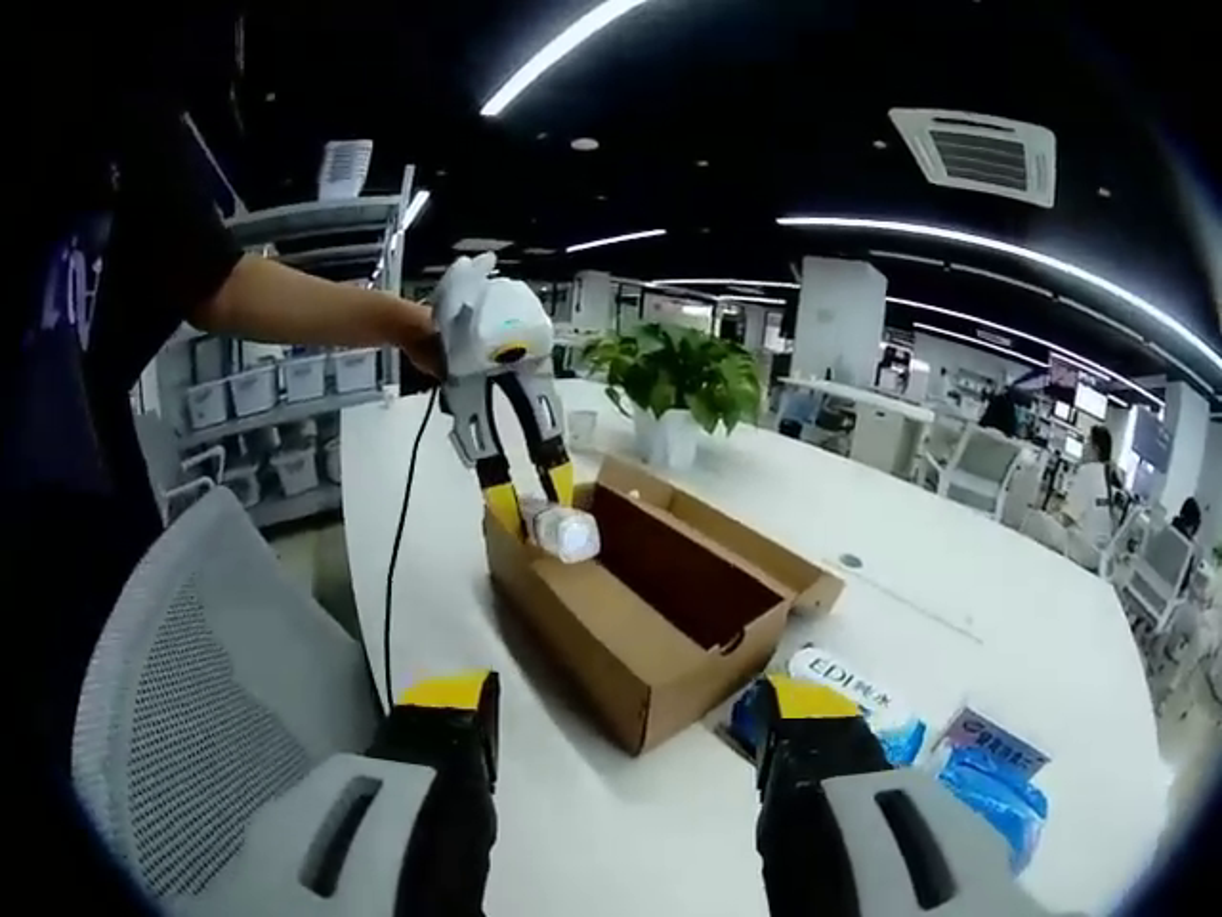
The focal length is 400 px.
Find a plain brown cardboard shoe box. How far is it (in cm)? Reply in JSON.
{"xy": [659, 625], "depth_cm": 39.7}
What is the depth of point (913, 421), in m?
2.60
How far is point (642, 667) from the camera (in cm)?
34.0
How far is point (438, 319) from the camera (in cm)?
21.8
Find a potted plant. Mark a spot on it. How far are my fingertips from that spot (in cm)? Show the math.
Where the fingertips would meet: at (663, 656), depth: about 12.8 cm
Potted plant: at (690, 381), depth: about 74.5 cm
Forward = object depth - fingertip depth = 74.5 - 12.8 = 61.7 cm
Right of the fingertips: about 10.4 cm
Down from the fingertips: about -26.7 cm
Straight-line distance = sqrt(forward^2 + right^2 + down^2) = sqrt(61.7^2 + 10.4^2 + (-26.7)^2) = 68.0 cm
